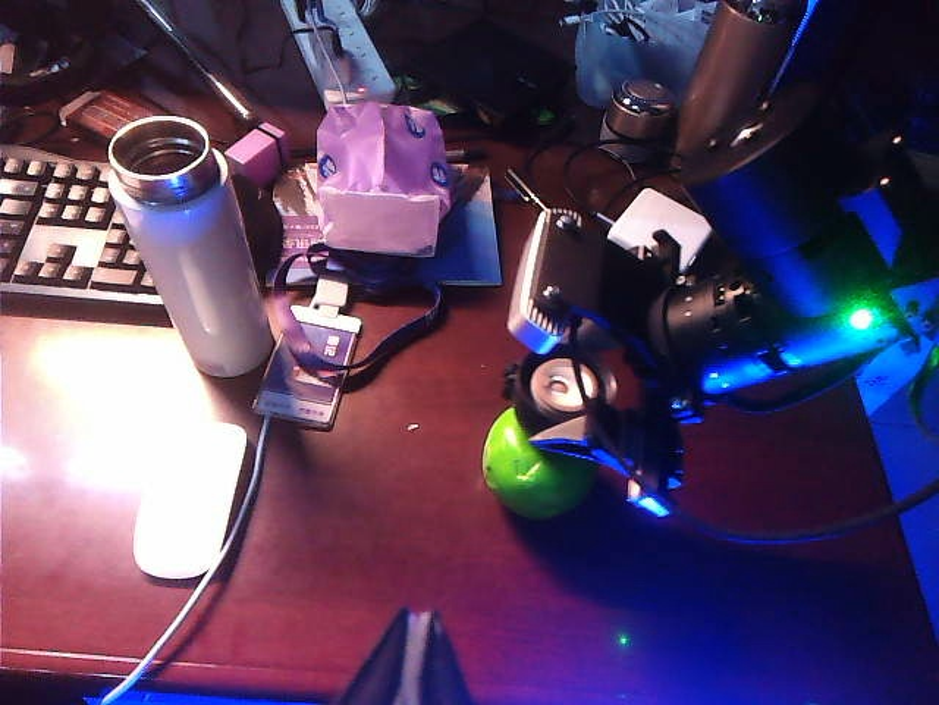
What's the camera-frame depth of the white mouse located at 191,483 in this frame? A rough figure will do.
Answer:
Close to 47 centimeters.
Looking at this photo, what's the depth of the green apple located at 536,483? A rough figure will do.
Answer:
It's about 43 centimeters away.
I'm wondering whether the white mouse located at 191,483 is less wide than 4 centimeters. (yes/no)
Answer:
No.
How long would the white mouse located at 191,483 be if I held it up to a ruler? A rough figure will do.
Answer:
It's 11 centimeters long.
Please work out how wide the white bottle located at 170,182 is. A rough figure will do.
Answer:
Approximately 6 centimeters.
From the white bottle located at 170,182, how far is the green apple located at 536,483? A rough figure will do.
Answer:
Around 28 centimeters, point to point.
